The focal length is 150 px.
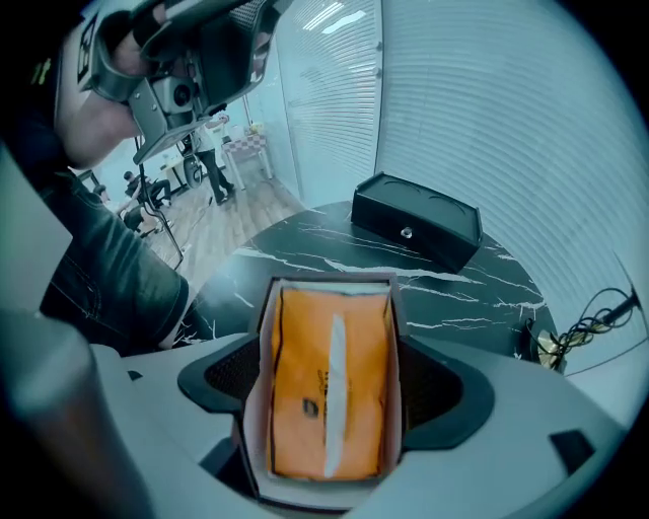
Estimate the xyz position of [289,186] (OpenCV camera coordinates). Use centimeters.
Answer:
(-46.2, -95.8, 185.6)

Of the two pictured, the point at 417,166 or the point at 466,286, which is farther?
the point at 417,166

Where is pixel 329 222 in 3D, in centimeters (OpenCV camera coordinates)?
(0.9, -8.4, 34.1)

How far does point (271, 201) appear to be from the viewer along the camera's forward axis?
181.6 centimetres

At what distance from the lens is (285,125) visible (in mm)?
1175

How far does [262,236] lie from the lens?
1.068 ft

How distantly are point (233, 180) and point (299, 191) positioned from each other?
1571 millimetres

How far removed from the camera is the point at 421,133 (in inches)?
14.37

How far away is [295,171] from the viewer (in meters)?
1.491

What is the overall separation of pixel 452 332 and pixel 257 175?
123.61 inches

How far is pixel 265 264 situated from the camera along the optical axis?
278 mm

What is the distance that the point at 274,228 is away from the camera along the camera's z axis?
34.0cm

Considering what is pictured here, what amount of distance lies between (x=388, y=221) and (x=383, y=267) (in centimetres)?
9.2

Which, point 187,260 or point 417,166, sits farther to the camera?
point 187,260

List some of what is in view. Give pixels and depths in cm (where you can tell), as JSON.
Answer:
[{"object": "black box", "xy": [416, 221], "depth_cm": 24.2}, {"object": "small white-lined container", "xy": [263, 349]}, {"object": "orange packet", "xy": [330, 381]}, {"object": "black marble table", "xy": [477, 295]}]

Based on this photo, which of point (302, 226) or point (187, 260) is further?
point (187, 260)

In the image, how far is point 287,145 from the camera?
4.411 feet

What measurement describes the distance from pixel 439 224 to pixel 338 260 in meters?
0.188
